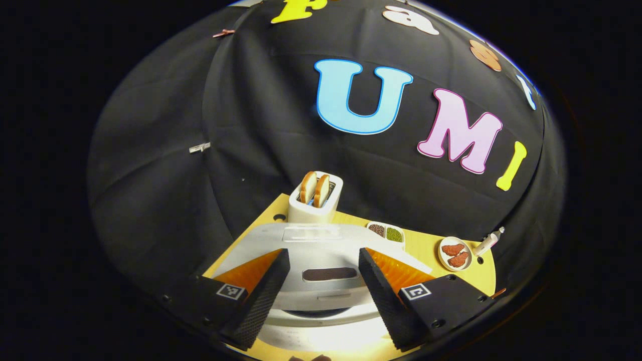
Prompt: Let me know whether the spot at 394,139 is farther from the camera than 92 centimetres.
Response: Nope

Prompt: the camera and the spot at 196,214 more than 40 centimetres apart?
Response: Yep

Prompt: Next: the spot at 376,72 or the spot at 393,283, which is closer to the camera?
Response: The spot at 393,283, I think.

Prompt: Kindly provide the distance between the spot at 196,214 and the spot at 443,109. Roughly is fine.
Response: About 118 centimetres.

